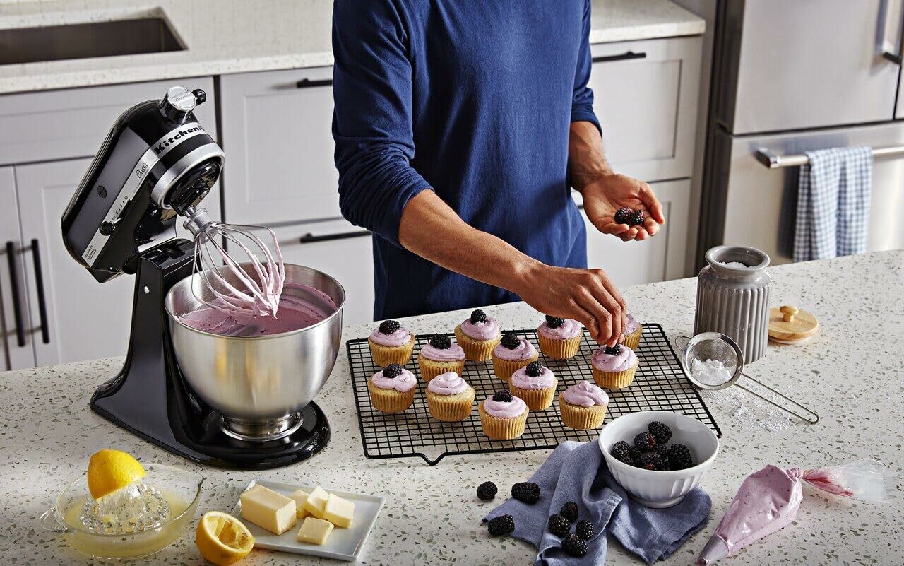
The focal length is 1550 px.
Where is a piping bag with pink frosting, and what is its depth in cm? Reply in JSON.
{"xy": [784, 501], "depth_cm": 173.2}
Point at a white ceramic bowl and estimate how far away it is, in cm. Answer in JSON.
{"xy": [655, 479], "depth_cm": 172.0}
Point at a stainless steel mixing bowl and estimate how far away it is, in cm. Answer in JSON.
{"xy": [258, 362], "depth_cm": 175.5}
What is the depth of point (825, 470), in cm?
178.0
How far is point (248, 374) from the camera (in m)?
1.763
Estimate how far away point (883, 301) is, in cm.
225.5
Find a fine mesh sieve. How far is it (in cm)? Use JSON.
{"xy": [724, 368], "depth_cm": 200.1}
